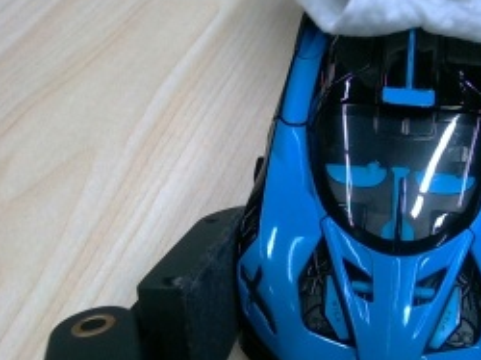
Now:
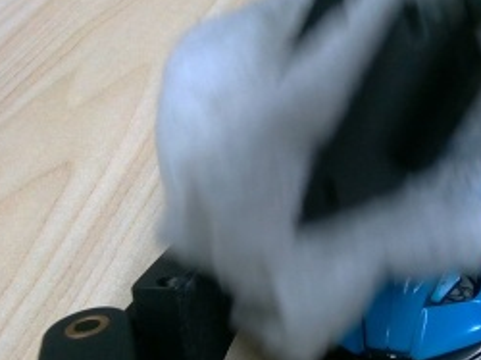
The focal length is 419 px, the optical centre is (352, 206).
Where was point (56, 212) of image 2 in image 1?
out of view
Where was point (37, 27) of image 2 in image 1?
out of view
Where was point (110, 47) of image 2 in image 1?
[52, 125]
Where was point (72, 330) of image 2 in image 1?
on the gripper
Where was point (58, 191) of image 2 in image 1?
out of view
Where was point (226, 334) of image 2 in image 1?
on the gripper
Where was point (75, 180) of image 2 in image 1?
[2, 293]
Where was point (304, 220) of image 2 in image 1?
moved
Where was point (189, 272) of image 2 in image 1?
on the gripper
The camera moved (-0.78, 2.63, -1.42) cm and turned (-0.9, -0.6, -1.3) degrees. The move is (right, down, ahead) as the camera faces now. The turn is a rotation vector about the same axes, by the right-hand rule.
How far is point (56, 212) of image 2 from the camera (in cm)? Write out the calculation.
In image 1: out of view, so can't triangulate
Depth ≈ 11.6 cm
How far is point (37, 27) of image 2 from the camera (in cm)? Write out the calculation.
In image 1: out of view, so can't triangulate
Depth ≈ 15.0 cm
